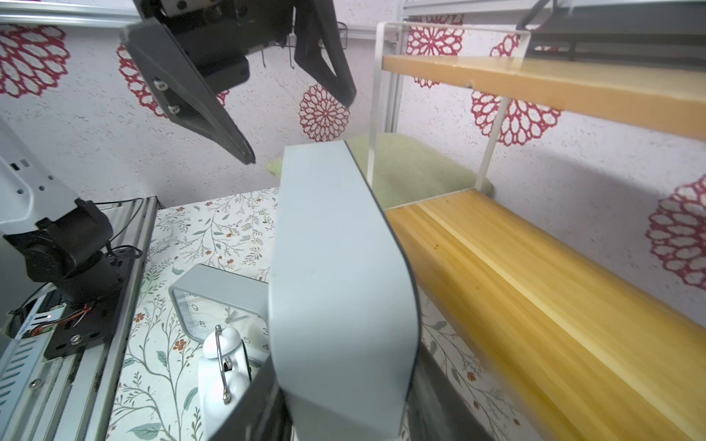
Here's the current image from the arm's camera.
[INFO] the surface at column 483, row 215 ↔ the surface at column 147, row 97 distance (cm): 72.8
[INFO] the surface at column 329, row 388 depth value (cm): 7.1
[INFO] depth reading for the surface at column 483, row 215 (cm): 34.3
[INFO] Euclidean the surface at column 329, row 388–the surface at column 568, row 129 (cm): 59.7
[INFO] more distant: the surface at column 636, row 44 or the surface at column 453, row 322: surface at column 636, row 44
